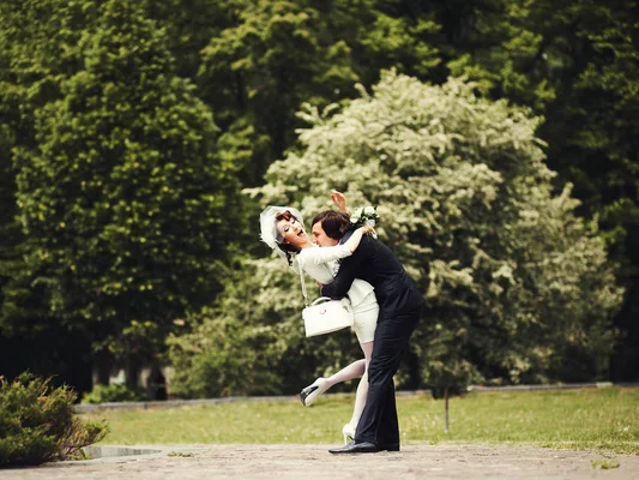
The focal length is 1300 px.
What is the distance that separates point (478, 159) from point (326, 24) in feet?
32.8

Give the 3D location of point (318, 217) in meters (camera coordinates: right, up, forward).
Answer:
(-0.01, 0.19, 11.12)

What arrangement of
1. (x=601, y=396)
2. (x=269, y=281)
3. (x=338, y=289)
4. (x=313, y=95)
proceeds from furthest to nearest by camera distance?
1. (x=313, y=95)
2. (x=269, y=281)
3. (x=601, y=396)
4. (x=338, y=289)

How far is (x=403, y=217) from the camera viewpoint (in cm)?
3047

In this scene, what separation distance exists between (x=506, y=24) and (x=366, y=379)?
3230cm

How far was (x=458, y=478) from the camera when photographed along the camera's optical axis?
8334 mm

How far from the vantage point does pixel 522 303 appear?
34.2 meters

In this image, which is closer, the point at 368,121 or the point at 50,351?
the point at 368,121

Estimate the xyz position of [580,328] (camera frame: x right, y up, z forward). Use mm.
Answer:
(7337, -2474, 36513)

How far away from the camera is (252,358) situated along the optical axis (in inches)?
1310

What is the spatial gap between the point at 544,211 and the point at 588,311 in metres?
4.31

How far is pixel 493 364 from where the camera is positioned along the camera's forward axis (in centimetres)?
3409

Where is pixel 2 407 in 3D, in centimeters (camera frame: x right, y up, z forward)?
(-245, -129, 1004)

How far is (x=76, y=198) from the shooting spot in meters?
35.2

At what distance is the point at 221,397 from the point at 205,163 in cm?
735

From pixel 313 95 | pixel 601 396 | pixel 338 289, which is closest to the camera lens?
pixel 338 289

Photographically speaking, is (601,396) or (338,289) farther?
(601,396)

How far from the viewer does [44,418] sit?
1059 cm

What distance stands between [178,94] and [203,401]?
9894 mm

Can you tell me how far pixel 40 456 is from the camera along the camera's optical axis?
10073 mm

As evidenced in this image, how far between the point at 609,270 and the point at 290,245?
2771 cm

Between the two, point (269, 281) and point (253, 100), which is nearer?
point (269, 281)

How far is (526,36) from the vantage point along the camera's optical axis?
4023cm
